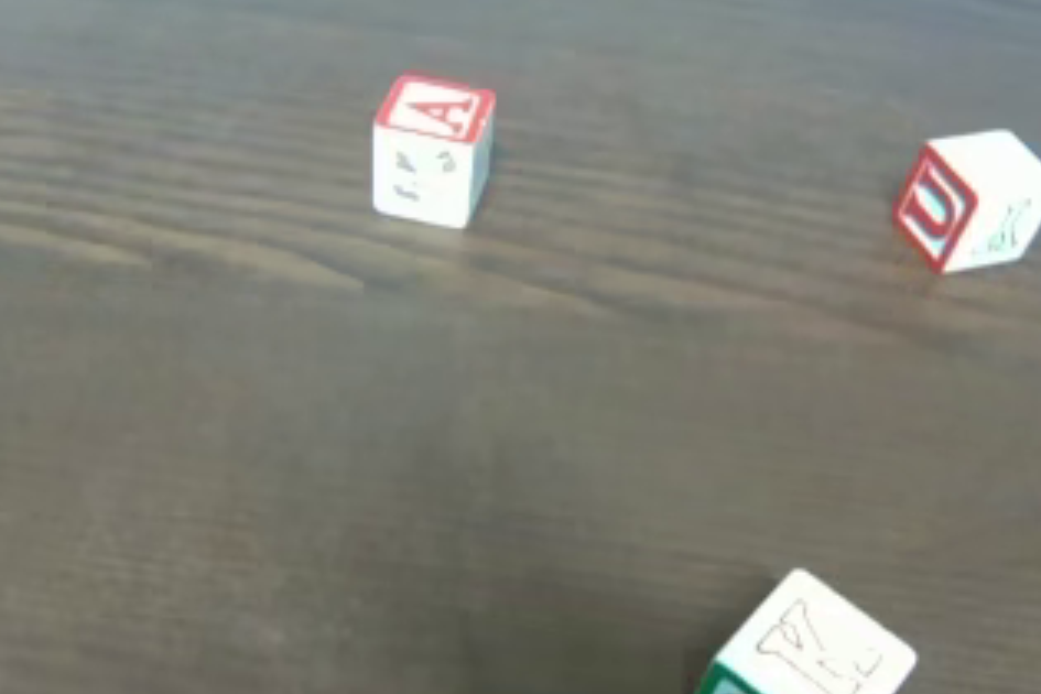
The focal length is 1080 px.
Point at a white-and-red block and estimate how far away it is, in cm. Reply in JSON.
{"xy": [979, 193], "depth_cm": 31.0}
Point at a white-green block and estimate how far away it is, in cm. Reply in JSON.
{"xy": [811, 669], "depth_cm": 20.6}
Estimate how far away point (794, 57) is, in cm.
40.7
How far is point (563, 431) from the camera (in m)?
0.280
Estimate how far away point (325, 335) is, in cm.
29.5
